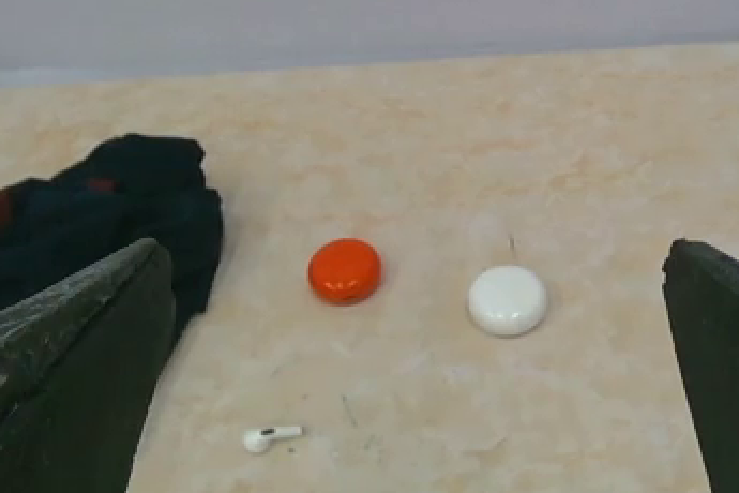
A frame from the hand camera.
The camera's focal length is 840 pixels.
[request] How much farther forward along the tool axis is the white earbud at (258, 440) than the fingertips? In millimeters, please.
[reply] 93 mm
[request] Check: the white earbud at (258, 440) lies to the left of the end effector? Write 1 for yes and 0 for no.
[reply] 1
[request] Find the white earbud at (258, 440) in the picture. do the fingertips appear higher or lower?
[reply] higher
